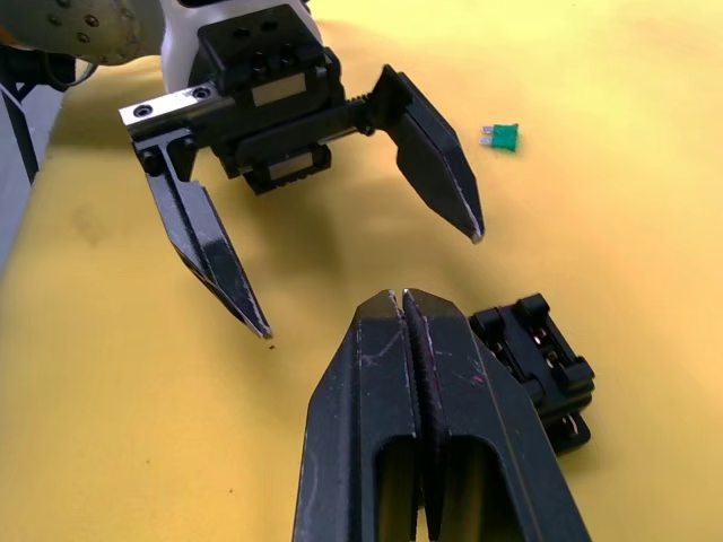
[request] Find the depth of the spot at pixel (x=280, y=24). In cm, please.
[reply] Looks like 15.6 cm.
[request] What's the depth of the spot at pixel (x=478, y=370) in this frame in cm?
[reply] 6.8 cm from the camera.
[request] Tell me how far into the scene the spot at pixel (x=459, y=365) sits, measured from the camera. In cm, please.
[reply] Looks like 6.8 cm.
